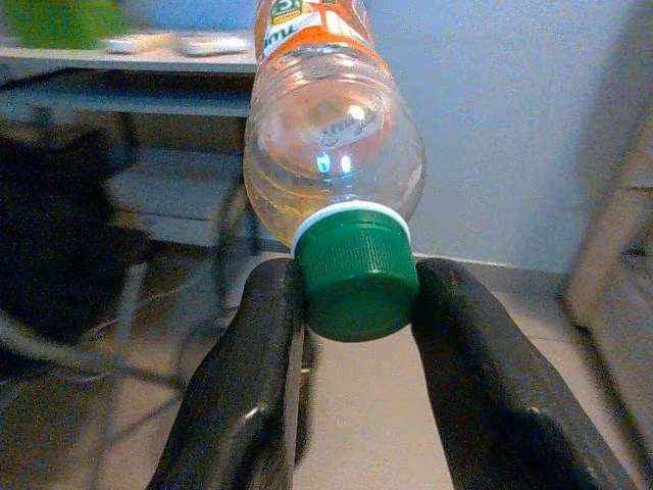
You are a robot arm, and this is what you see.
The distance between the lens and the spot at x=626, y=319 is 34 inches.
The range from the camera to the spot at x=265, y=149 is 5 inches.
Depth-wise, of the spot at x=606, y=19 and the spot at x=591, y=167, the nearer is the spot at x=606, y=19.
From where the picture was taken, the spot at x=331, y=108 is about 5 inches away.
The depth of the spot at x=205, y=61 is 25 inches.
